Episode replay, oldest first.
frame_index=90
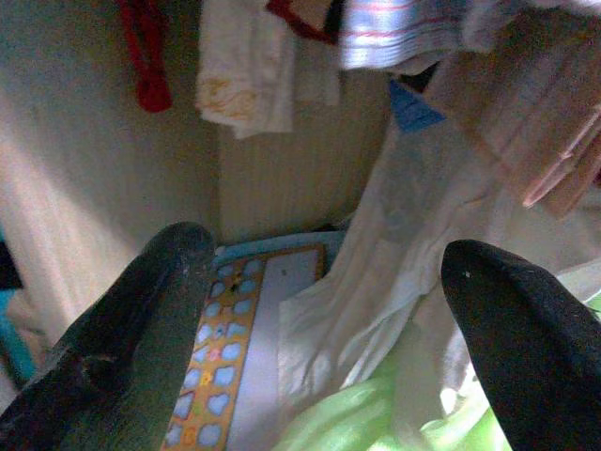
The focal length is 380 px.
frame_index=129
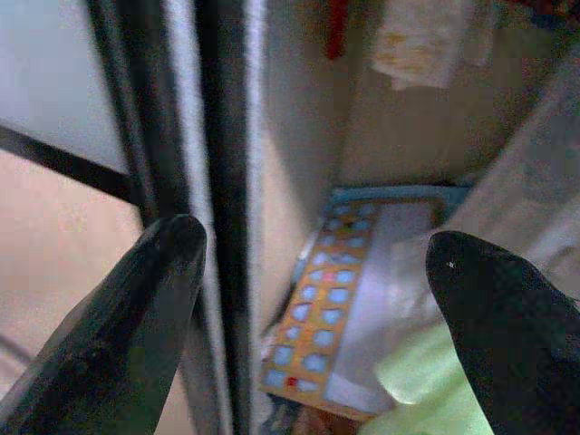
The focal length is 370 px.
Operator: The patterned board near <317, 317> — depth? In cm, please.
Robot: 55.1 cm.
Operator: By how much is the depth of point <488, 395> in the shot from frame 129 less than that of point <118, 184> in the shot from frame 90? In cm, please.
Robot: 29.3 cm.
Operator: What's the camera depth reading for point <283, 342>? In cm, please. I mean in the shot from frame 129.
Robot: 54.2 cm.
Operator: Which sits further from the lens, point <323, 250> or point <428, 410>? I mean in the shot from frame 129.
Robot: Point <323, 250>.
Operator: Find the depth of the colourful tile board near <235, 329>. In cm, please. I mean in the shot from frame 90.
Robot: 55.6 cm.
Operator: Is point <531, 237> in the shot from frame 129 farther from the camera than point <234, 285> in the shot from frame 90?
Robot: No.
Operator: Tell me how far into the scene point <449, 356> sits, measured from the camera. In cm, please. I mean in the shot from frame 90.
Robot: 23.2 cm.
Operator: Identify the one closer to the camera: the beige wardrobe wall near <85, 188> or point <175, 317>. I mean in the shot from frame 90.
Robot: Point <175, 317>.
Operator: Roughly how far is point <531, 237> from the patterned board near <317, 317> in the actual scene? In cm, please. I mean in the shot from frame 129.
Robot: 31.5 cm.
